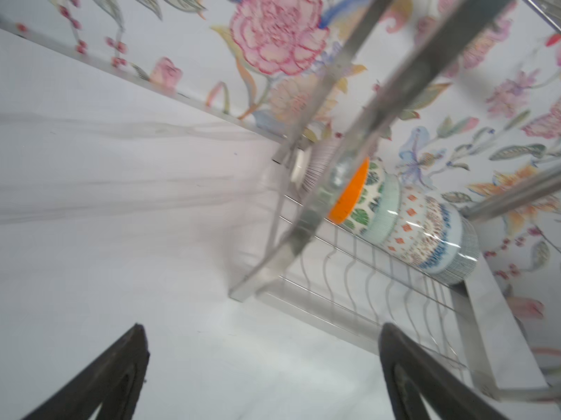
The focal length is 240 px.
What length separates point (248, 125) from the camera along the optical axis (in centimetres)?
51.8

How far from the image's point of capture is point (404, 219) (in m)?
0.368

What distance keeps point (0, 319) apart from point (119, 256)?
101 millimetres

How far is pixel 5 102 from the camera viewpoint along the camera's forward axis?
0.906 feet

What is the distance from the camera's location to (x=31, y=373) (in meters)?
0.191

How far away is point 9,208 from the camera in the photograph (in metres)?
0.232

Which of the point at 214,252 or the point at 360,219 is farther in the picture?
the point at 360,219

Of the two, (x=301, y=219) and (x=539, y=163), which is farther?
(x=539, y=163)

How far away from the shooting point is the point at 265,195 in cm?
41.2

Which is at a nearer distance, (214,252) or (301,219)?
(301,219)

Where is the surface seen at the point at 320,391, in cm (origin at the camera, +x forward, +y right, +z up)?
(30.2, 4.8, -21.1)

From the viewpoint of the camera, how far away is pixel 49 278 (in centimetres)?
22.3

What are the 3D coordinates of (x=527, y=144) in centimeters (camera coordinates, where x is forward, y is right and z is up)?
(59.2, 57.6, 14.6)

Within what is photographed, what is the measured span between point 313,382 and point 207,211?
9.93 inches

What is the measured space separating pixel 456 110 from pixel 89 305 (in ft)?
2.310

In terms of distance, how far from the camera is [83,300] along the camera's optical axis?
22.9 centimetres

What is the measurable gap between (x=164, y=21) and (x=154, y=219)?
309 millimetres
